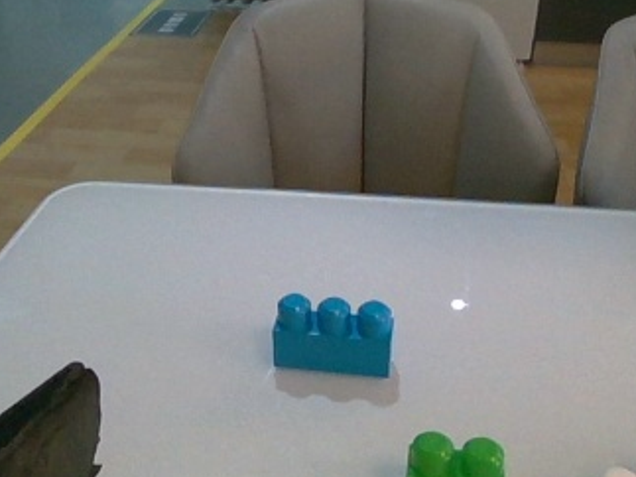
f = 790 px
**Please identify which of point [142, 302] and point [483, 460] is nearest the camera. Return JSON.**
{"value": "point [483, 460]"}

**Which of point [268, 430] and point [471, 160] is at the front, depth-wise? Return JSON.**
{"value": "point [268, 430]"}

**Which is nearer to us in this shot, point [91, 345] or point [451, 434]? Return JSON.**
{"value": "point [451, 434]"}

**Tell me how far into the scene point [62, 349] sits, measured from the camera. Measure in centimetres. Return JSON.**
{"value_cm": 68.3}

